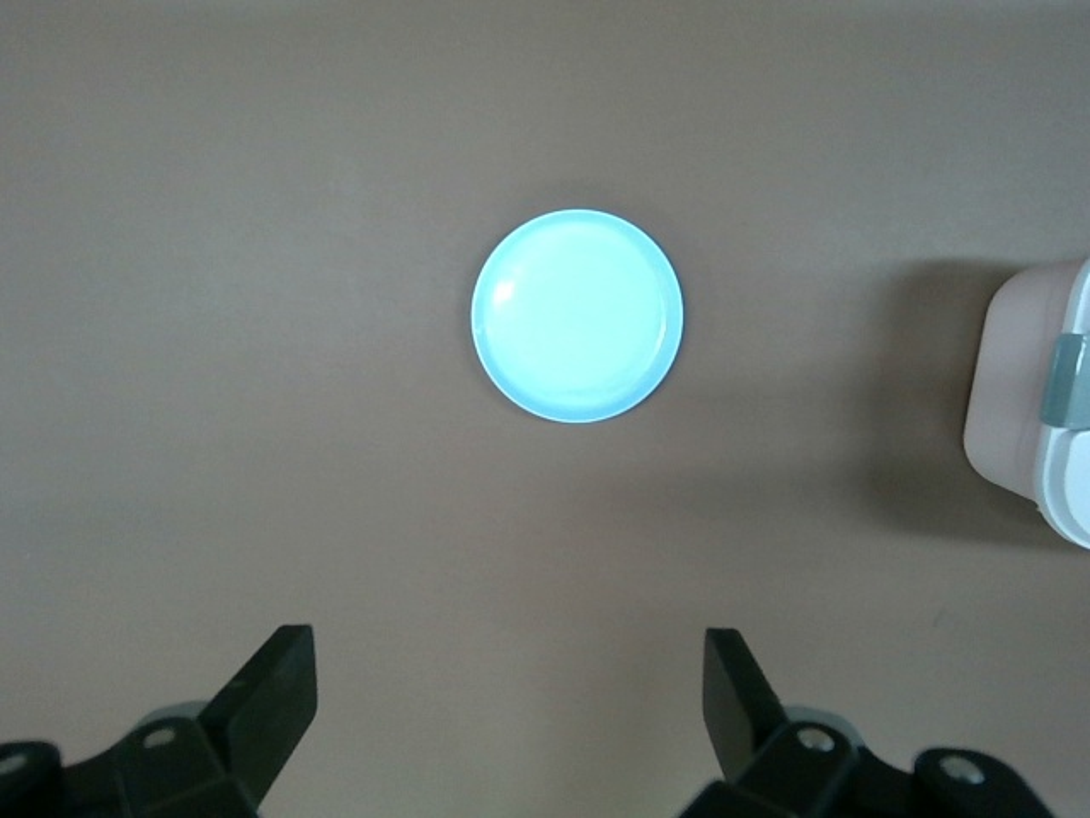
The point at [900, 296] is 0.0 inches above the table.
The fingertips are 17.7 inches off the table.
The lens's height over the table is 23.8 inches.
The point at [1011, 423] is 3.2 inches above the table.
